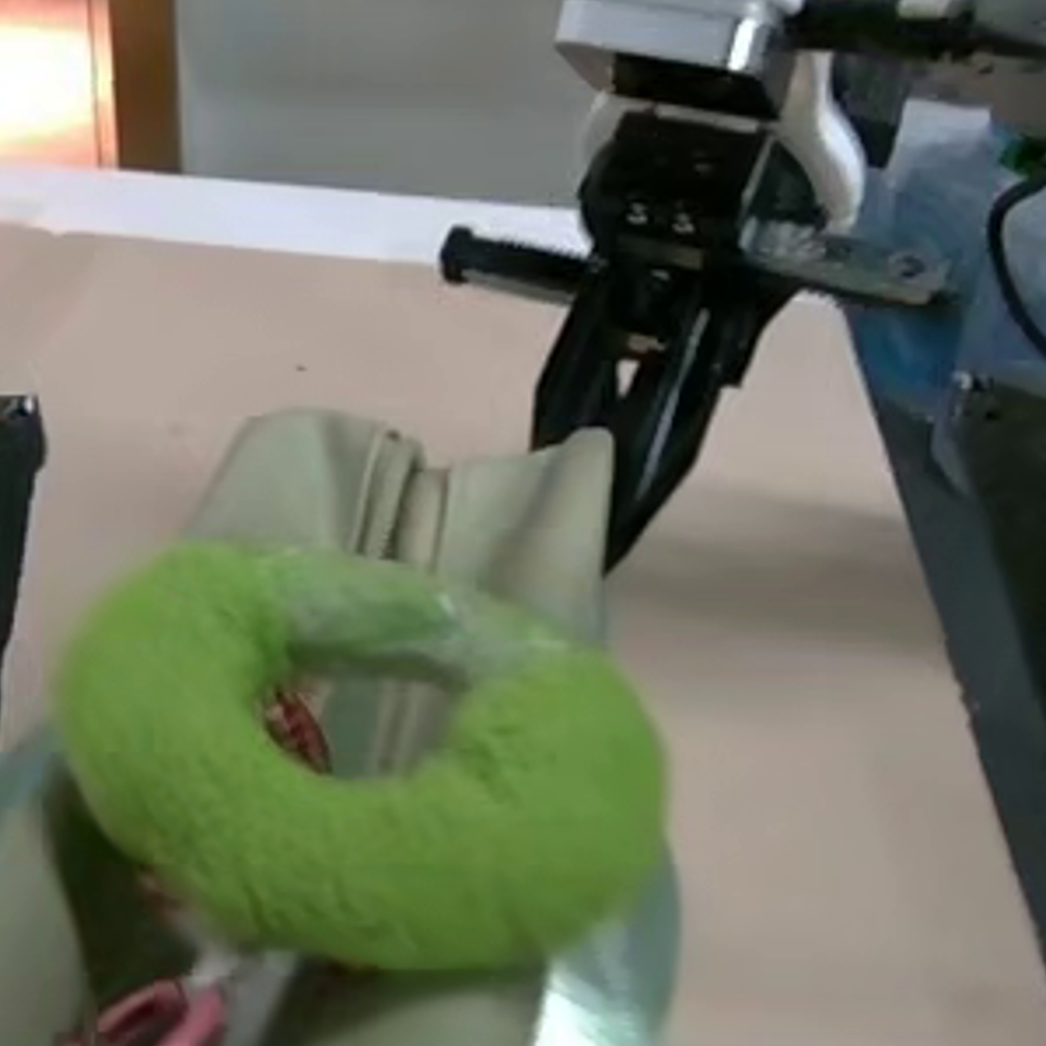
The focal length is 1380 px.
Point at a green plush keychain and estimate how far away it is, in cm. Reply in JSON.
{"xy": [474, 858], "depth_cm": 16.7}
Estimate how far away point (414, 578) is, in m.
0.205
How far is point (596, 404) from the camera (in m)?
0.308
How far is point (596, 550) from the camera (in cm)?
24.2
